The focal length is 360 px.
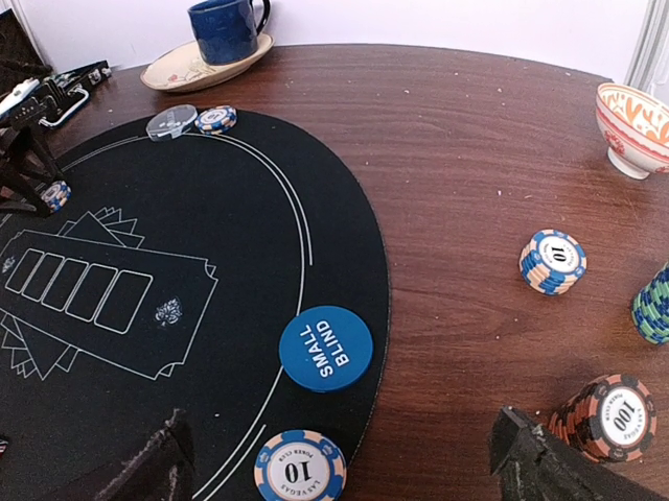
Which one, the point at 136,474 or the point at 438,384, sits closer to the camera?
the point at 136,474

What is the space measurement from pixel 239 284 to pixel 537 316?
181 mm

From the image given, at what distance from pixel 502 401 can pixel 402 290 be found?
0.085 meters

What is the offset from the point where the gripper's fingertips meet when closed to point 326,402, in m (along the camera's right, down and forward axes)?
(-0.008, 0.021, 0.071)

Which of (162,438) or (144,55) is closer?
(162,438)

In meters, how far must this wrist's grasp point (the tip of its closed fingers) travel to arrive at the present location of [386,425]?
0.074

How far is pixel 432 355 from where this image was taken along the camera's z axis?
6.95 inches

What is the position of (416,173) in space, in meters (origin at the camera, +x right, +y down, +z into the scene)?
(0.059, -0.057, 0.266)

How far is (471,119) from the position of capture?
1.030 feet

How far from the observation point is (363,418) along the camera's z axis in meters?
0.157

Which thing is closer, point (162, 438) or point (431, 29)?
point (162, 438)

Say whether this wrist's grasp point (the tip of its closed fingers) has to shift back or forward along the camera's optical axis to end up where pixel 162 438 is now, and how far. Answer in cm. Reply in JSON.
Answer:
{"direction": "back", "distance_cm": 1.7}

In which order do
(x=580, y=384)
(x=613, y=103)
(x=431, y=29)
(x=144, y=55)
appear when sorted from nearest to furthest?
(x=580, y=384)
(x=613, y=103)
(x=431, y=29)
(x=144, y=55)

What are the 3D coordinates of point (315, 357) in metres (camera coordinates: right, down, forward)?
(-0.013, 0.056, 0.174)

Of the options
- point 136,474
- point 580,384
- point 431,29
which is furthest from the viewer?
point 431,29

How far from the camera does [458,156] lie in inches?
10.95

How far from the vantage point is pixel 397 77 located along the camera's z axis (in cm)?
37.9

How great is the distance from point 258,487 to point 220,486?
0.020m

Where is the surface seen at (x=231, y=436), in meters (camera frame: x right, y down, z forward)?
(-0.054, 0.094, 0.153)

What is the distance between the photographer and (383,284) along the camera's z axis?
204 millimetres

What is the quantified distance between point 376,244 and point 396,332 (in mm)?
60

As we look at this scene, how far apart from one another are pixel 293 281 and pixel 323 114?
19.5 cm

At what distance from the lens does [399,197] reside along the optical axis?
251mm

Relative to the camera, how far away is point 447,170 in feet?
0.875

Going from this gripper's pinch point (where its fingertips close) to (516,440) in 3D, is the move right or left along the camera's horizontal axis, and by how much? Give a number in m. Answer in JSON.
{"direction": "right", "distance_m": 0.046}

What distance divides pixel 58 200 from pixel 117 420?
0.813ft

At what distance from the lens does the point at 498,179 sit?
25.8 centimetres
